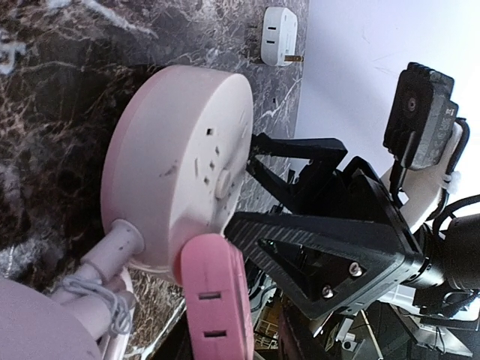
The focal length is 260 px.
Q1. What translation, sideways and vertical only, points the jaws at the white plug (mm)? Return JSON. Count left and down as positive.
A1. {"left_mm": -37, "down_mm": -133}

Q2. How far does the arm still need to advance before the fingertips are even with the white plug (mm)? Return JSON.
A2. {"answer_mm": 165}

